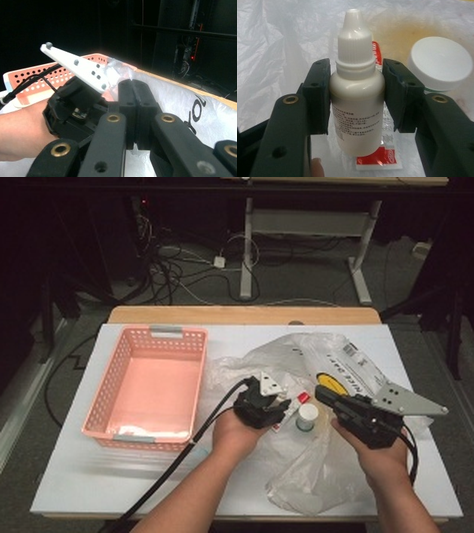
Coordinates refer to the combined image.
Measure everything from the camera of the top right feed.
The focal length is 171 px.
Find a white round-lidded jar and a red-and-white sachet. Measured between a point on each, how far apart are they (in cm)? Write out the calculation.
White round-lidded jar: pixel (441, 63), depth ≈ 11.2 cm
Red-and-white sachet: pixel (379, 159), depth ≈ 12.5 cm
Offset across the image ≈ 7.9 cm
Depth offset = 12.5 - 11.2 = 1.3 cm
Total distance = sqrt(offset across the image^2 + depth offset^2) = sqrt(7.9^2 + 1.3^2) = 8.0 cm
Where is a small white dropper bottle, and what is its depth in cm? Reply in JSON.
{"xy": [357, 104], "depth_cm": 9.2}
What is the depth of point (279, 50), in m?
0.180
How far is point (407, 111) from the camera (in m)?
0.078
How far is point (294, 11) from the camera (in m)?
0.212
